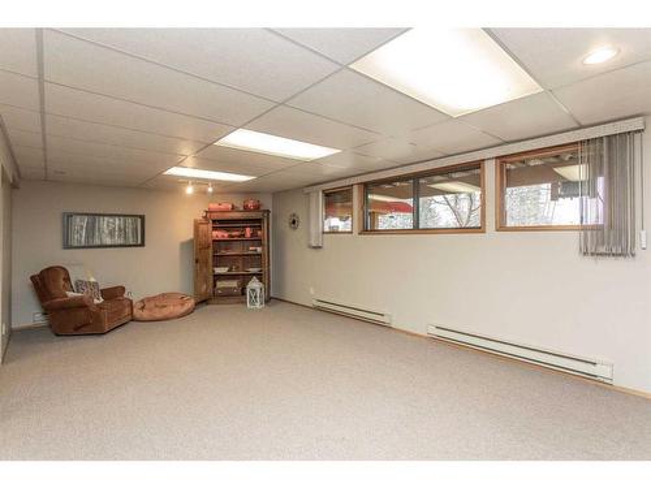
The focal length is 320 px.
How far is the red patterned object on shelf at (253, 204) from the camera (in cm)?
655.1
